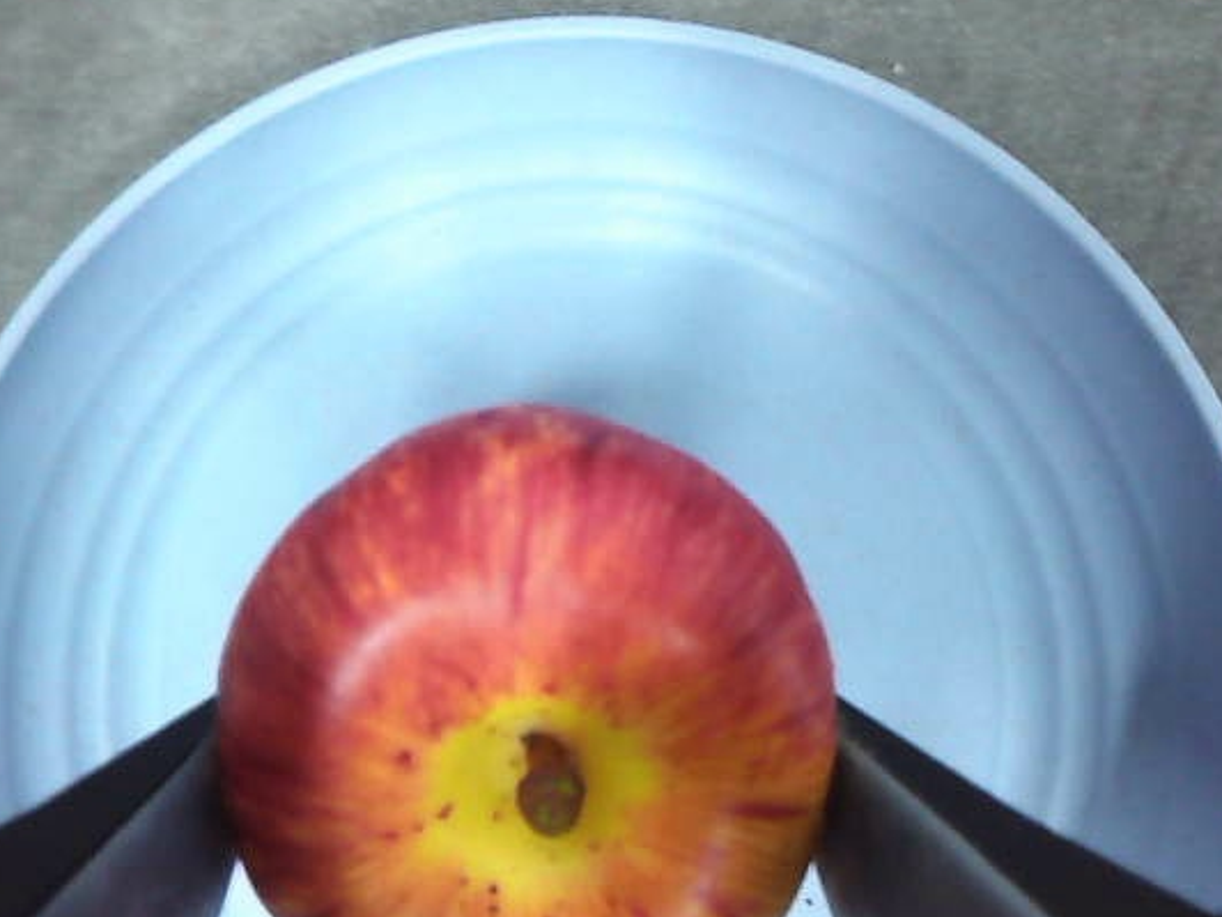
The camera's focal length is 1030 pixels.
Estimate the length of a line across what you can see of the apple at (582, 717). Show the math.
Real span ~ 6.3 cm
Edges: (221, 740), (835, 702)
Apparent span = sqrt((835 - 221)**2 + (740 - 702)**2) = 615 px
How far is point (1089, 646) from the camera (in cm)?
16.6
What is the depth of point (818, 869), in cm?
12.5
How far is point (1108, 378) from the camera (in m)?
0.157
